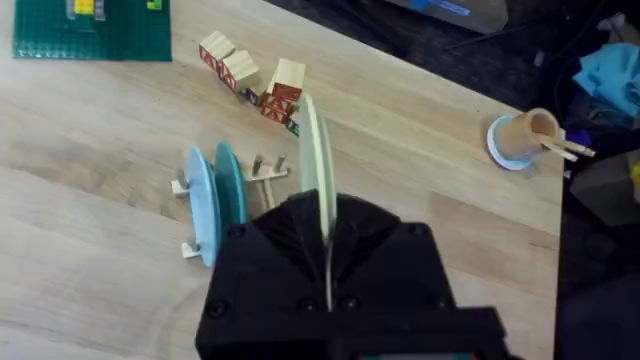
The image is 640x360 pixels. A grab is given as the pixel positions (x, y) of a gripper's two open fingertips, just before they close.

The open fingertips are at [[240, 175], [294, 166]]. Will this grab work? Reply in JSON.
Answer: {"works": true}

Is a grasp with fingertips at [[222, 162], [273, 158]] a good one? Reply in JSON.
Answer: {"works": false, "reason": "finger_hits_object"}

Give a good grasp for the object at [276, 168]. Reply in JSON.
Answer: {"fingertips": [[241, 170], [292, 167]]}

